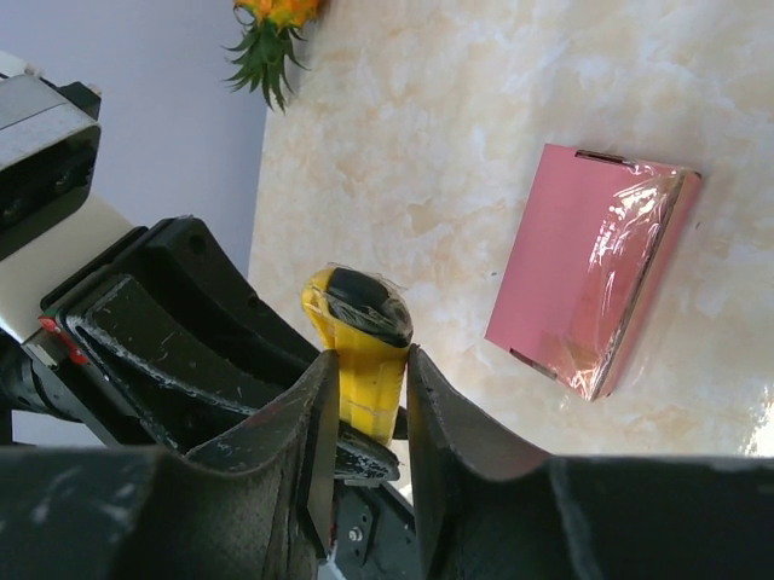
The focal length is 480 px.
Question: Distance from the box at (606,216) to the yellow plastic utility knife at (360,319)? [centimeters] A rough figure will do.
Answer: 18 centimeters.

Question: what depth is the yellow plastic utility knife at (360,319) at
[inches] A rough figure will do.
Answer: 5 inches.

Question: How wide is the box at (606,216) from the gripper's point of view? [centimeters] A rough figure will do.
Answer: 8 centimeters.

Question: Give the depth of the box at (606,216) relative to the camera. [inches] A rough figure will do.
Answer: 10 inches.

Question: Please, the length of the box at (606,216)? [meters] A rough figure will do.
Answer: 0.13 meters.

